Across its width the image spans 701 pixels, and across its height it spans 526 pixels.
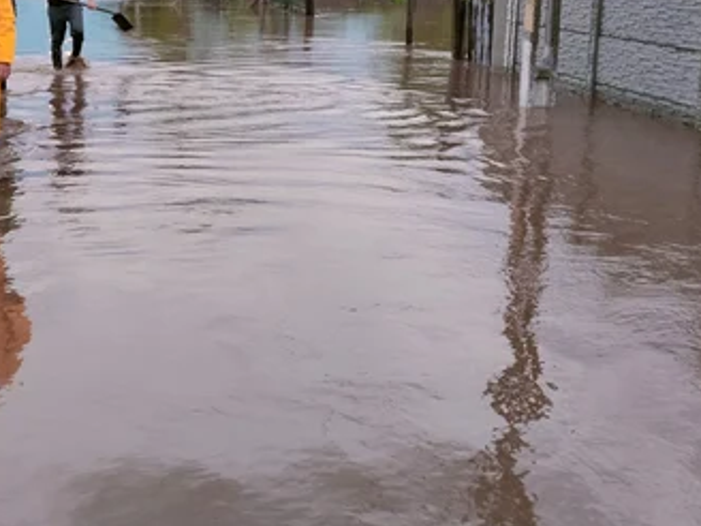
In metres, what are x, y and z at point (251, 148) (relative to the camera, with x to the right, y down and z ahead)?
(-0.82, -0.94, 9.89)

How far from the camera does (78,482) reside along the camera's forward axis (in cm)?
379

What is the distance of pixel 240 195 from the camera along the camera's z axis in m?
7.99

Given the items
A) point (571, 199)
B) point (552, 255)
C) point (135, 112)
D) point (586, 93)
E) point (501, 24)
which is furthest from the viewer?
point (501, 24)

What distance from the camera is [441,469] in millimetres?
4021

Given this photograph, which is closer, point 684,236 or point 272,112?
point 684,236

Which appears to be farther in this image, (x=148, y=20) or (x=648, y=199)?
(x=148, y=20)

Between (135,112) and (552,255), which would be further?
(135,112)

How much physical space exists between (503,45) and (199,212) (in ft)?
34.2

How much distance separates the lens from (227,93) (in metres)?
13.8

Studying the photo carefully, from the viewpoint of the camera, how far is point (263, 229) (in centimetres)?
704

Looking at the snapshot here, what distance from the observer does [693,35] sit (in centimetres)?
1189

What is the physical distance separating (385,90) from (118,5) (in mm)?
20189

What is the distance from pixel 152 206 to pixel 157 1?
1185 inches

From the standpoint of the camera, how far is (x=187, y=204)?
7.67m

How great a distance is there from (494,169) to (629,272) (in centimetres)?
307

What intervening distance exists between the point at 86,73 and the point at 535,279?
33.1 ft

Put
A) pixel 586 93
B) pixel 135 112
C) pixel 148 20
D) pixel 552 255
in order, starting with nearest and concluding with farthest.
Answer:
pixel 552 255 → pixel 135 112 → pixel 586 93 → pixel 148 20

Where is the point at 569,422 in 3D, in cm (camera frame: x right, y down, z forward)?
(77, 56, 446)

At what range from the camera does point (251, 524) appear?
11.8 feet

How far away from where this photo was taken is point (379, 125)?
11.5m

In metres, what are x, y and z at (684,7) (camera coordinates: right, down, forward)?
(3.26, -2.51, 12.02)

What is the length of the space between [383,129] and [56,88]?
4254mm
